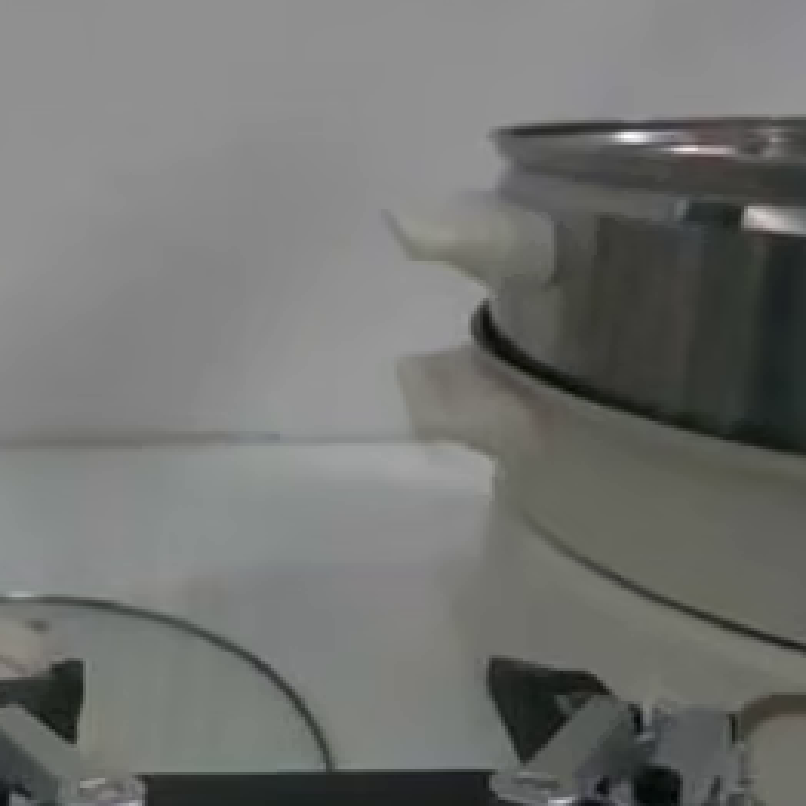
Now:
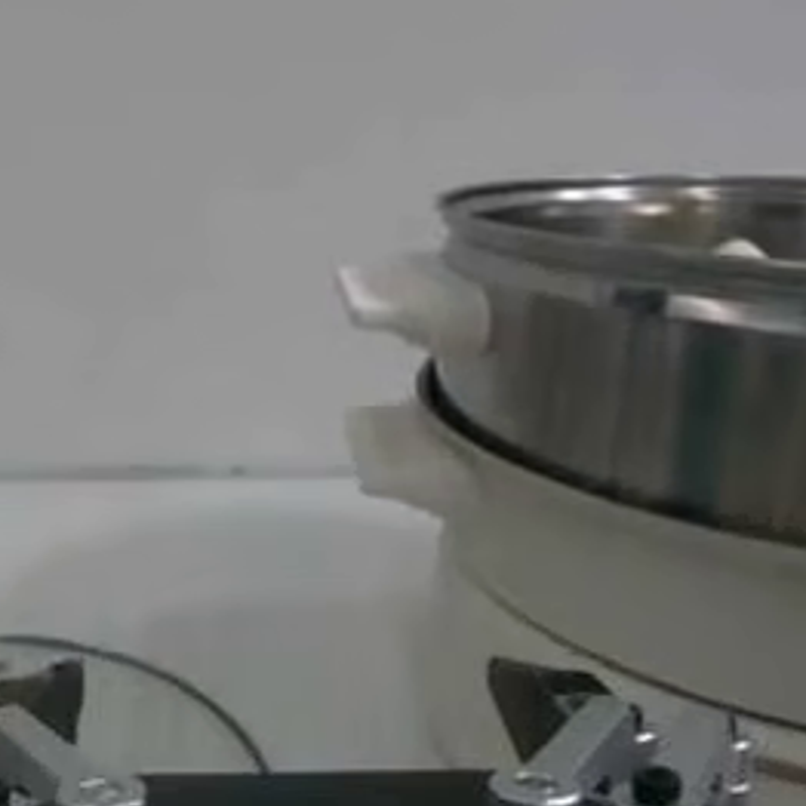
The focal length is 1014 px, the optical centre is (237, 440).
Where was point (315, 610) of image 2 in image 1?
[358, 571]
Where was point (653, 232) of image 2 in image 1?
[712, 173]
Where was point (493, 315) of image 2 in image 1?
[558, 243]
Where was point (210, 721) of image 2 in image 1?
[259, 681]
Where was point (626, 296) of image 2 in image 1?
[699, 212]
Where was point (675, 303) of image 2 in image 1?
[752, 215]
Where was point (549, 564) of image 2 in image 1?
[618, 504]
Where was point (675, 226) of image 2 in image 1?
[735, 167]
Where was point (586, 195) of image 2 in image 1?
[641, 136]
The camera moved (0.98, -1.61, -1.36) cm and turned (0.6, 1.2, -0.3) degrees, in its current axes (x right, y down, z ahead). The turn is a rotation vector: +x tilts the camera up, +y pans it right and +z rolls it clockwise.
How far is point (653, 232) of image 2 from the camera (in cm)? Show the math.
In image 1: (712, 173)
Lens distortion: small
With the camera's turn undone = (712, 173) rotated by (-0.6, -1.2, 0.3) degrees = (686, 189)
Parallax in y = 189 − 232 = -43 px
Pixels from centre = 189 − 440 = -251 px
Depth = (focal length × move down − pixels from centre × move ahead) / parallax = (1014 × (-1.61) − (-251) × (-1.36)) / (-43) = (-1632.54 − 341.36) / (-43) = -1973.9 / (-43) = 45.9 cm
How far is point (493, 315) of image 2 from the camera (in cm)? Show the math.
In image 1: (558, 243)
Lens distortion: small
With the camera's turn undone = (558, 243) rotated by (-0.6, -1.2, 0.3) degrees = (535, 257)
Parallax in y = 257 − 315 = -58 px
Pixels from centre = 257 − 440 = -183 px
Depth = (focal length × move down − pixels from centre × move ahead) / parallax = (1014 × (-1.61) − (-183) × (-1.36)) / (-58) = (-1632.54 − 248.88) / (-58) = -1881.42 / (-58) = 32.4 cm
